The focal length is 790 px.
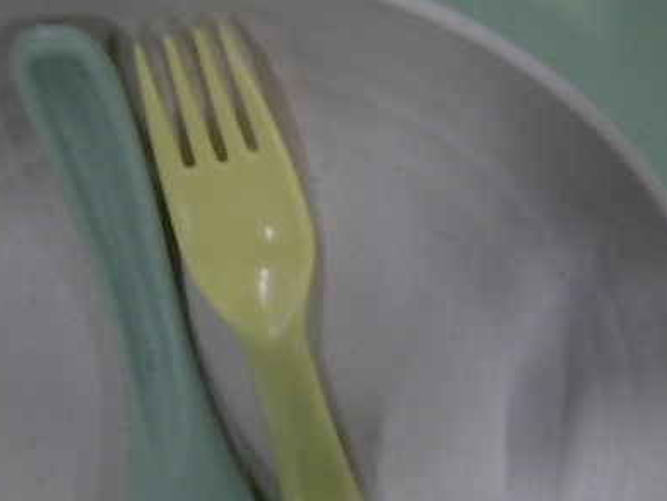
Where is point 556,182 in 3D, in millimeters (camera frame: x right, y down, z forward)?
(43, -13, 152)

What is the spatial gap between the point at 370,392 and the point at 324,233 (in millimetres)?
36

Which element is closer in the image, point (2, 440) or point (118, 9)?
point (118, 9)

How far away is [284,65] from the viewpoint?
0.474ft

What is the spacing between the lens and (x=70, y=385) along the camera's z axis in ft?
0.531

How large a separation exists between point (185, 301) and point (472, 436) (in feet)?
0.223

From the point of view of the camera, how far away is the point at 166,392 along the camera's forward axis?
156mm

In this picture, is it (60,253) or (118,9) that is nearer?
(118,9)

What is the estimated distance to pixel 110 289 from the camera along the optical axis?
15.2 centimetres

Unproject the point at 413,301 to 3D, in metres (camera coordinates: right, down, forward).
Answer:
(0.016, 0.011, 0.162)

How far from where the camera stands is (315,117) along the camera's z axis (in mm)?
150

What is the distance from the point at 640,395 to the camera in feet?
0.540

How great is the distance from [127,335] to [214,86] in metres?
0.052

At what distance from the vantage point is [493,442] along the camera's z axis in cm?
17.1

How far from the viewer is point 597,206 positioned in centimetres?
15.1

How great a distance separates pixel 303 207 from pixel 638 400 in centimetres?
8.2

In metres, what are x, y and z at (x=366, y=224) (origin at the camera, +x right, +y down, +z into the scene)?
(0.007, -0.005, 0.157)

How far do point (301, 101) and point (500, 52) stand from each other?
1.48 inches

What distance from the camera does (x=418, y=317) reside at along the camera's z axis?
6.41 inches
